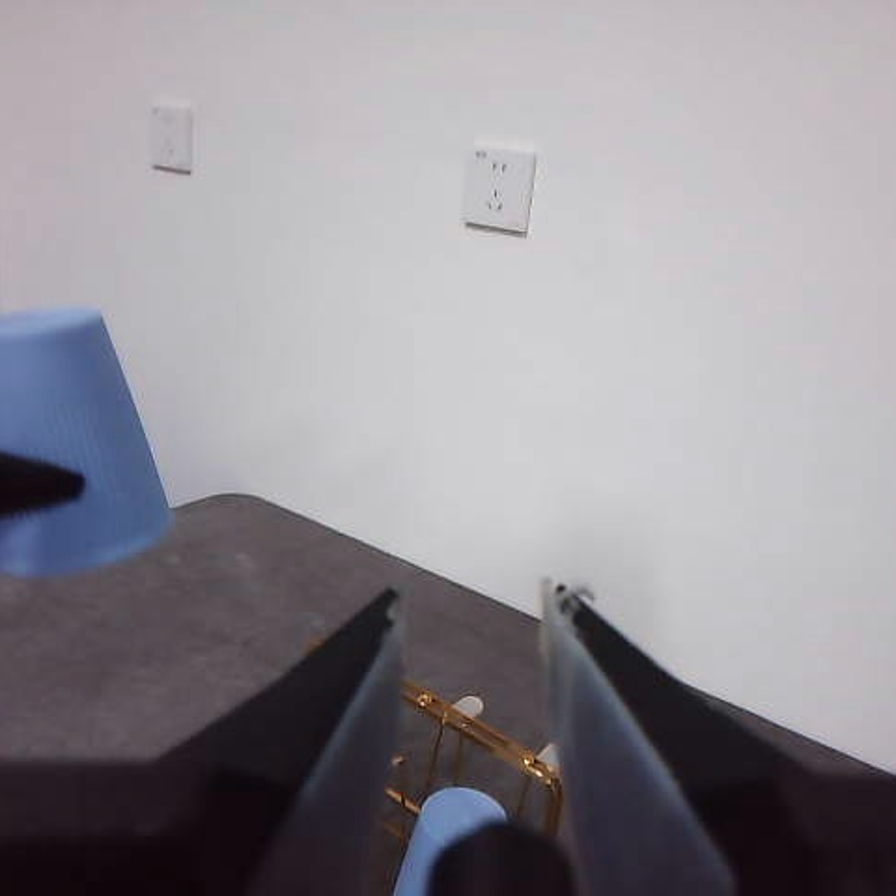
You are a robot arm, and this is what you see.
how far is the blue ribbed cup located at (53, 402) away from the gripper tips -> I'd put it at 10.0 in.
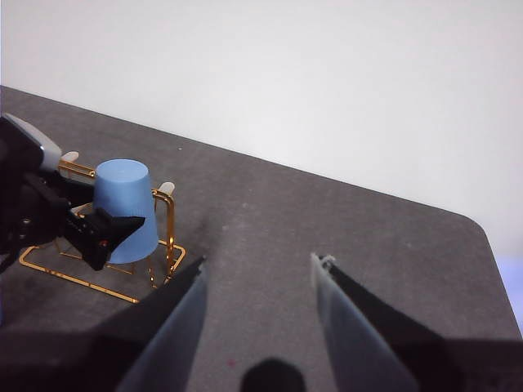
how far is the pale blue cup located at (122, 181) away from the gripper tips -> I'd put it at 12.2 in.
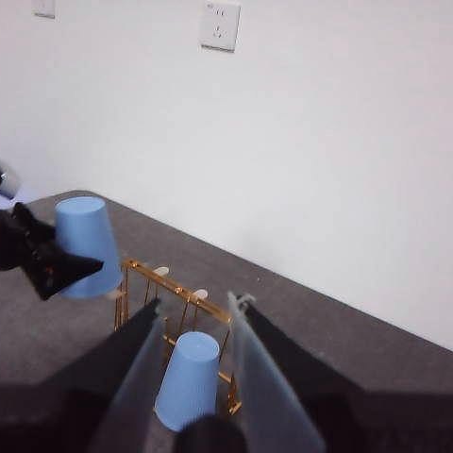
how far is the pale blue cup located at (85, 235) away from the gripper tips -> I'd put it at 13.6 in.
